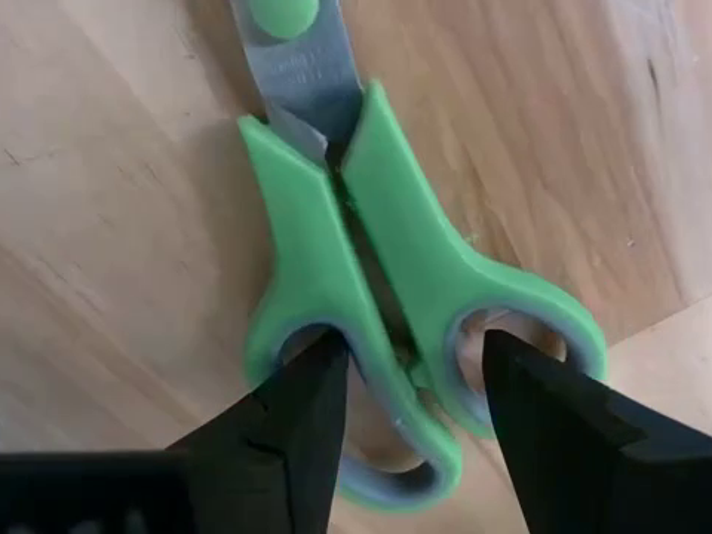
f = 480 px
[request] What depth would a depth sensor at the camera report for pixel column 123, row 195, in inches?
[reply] approximately 3.4 inches
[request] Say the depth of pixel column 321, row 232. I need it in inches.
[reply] approximately 3.5 inches
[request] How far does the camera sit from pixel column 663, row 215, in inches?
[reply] approximately 4.1 inches
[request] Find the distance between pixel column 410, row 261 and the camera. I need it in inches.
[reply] approximately 3.7 inches
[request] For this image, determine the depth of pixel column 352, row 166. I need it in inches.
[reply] approximately 3.4 inches
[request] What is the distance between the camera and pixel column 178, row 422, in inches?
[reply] approximately 4.5 inches
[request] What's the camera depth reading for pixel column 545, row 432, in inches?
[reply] approximately 2.9 inches
